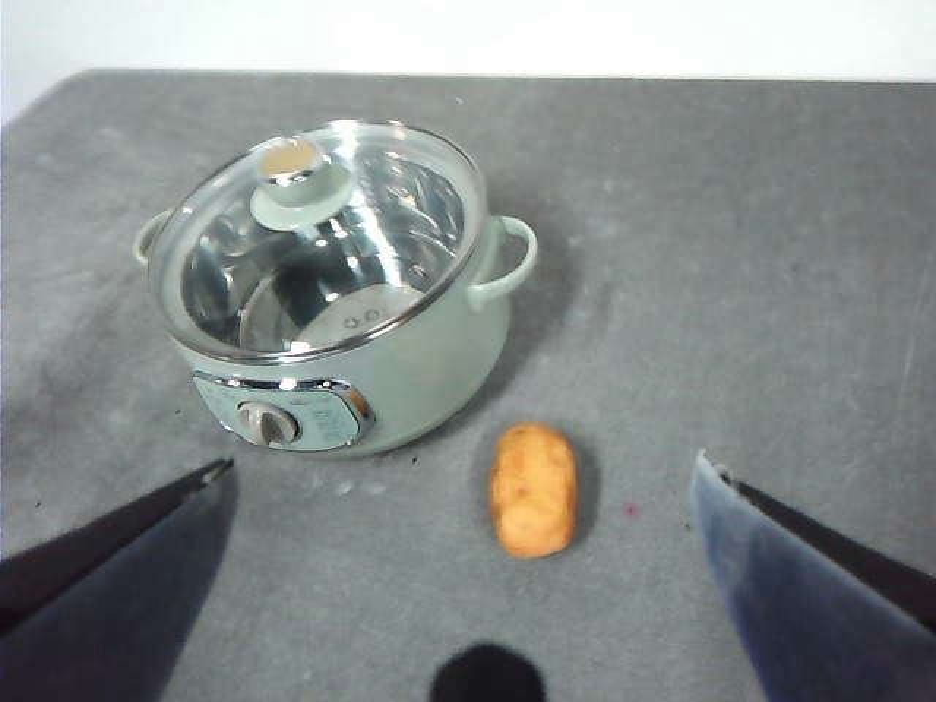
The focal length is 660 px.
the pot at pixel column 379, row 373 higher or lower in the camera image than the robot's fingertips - higher
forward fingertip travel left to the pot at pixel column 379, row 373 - 25.7 centimeters
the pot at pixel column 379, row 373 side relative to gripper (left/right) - left
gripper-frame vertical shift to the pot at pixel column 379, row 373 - 8.9 centimeters down
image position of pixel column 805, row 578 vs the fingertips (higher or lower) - lower
